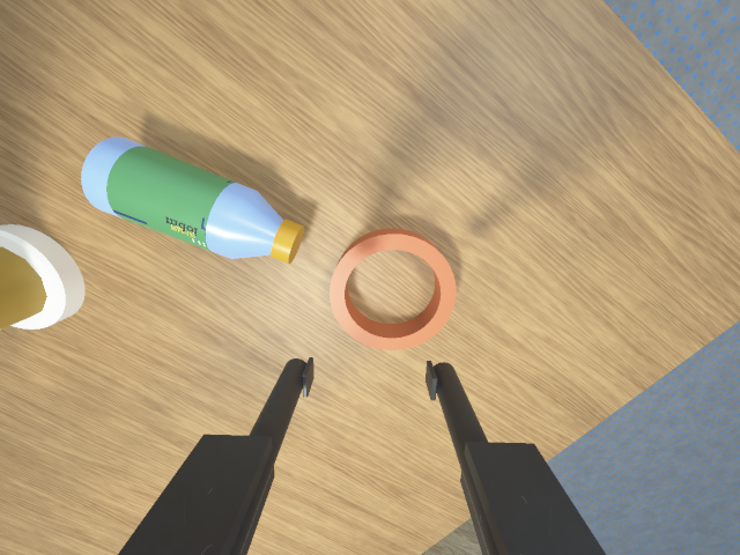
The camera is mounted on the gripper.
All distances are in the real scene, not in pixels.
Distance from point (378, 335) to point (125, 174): 20.3 cm
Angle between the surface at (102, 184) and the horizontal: 1°
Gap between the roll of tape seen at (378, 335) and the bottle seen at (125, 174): 3.2 cm
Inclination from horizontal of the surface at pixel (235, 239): 30°
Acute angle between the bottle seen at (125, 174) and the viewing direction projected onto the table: 72°
